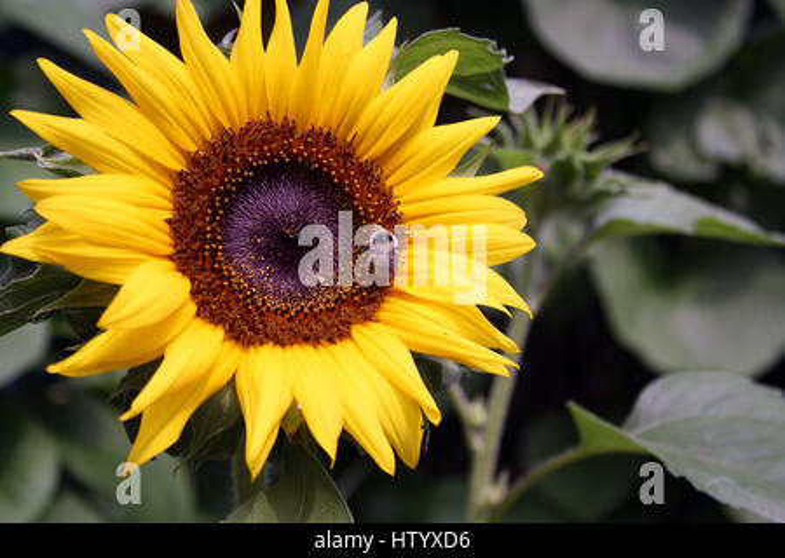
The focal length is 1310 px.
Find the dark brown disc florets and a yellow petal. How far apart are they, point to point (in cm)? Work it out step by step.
Dark brown disc florets: pixel (266, 231), depth ≈ 45.8 cm
Yellow petal: pixel (89, 145), depth ≈ 39.5 cm
Offset in the image plane ≈ 5.3 cm
Depth offset = 45.8 - 39.5 = 6.3 cm
Total distance = √(offset in the image plane² + depth offset²) = √(5.3² + 6.3²) = 8.2 cm
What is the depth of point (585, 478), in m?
0.679
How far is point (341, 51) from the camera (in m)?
0.419
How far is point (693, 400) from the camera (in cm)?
52.7
